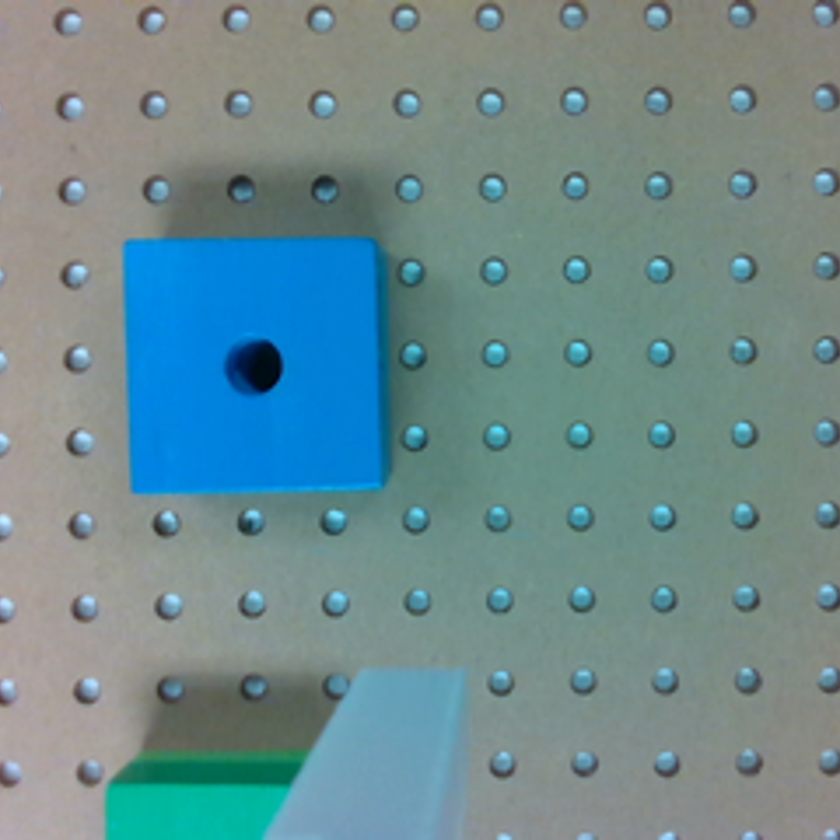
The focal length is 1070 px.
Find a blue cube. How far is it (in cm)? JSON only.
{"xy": [257, 337], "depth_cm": 29.8}
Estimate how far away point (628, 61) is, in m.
0.326
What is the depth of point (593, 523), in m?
0.331
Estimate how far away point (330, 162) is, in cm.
32.7
